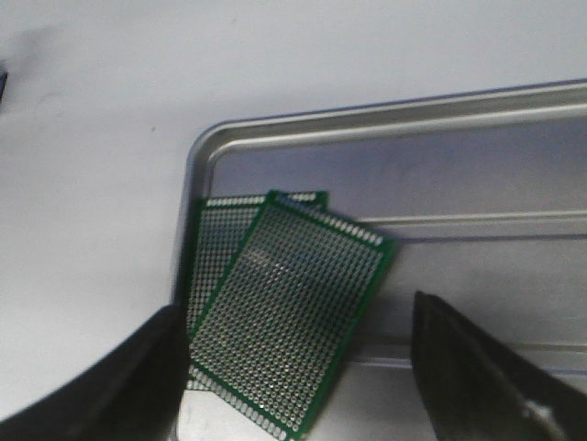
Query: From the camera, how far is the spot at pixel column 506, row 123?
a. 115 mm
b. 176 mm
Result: b. 176 mm
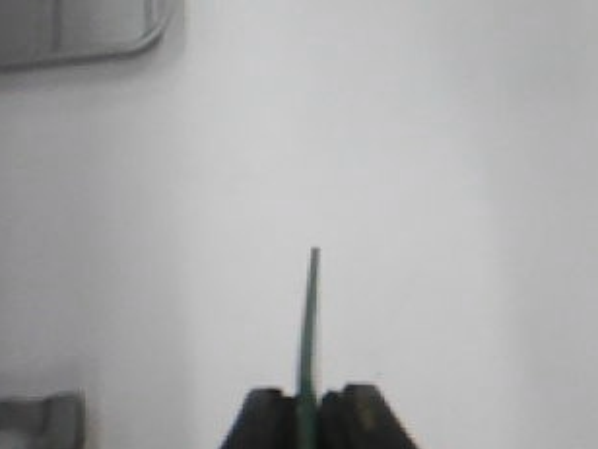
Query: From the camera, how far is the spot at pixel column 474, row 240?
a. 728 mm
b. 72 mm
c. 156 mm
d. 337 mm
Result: d. 337 mm
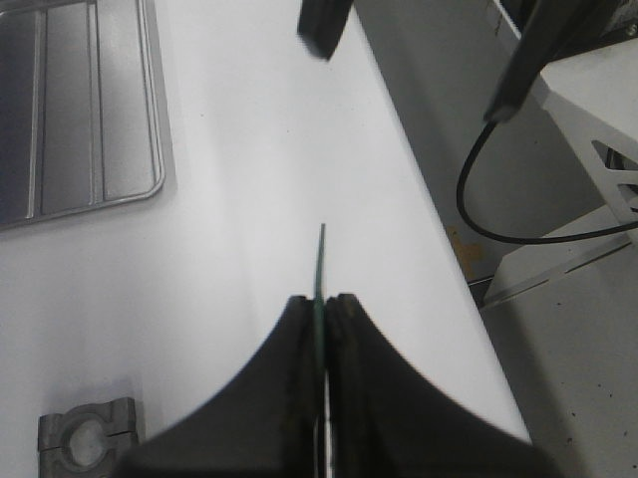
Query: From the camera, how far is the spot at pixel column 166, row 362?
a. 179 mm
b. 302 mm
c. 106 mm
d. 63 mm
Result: b. 302 mm
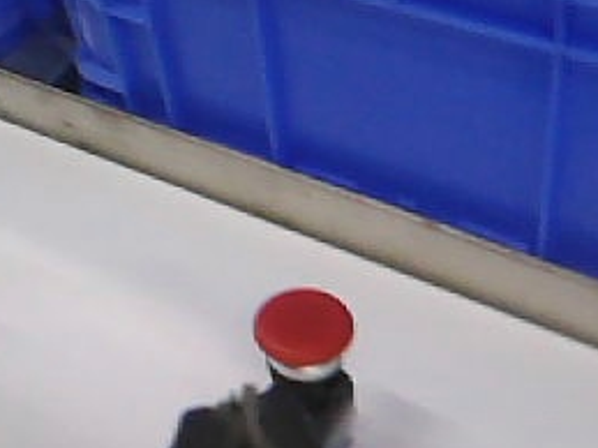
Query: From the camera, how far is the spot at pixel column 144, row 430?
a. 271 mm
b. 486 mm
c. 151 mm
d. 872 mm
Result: b. 486 mm
